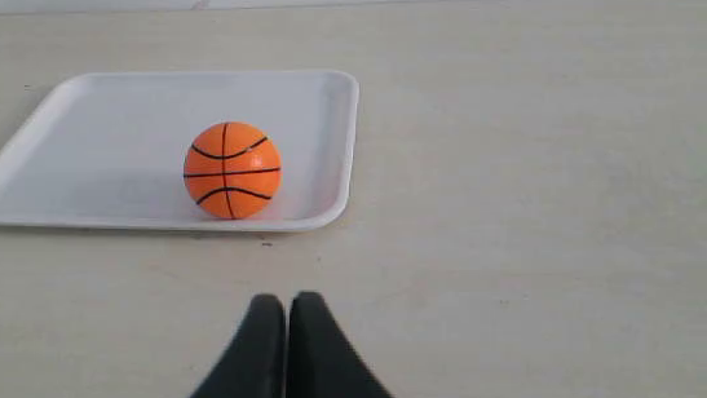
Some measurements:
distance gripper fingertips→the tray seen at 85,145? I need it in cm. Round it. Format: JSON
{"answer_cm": 41}
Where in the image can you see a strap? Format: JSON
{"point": null}
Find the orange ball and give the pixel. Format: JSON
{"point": [230, 172]}
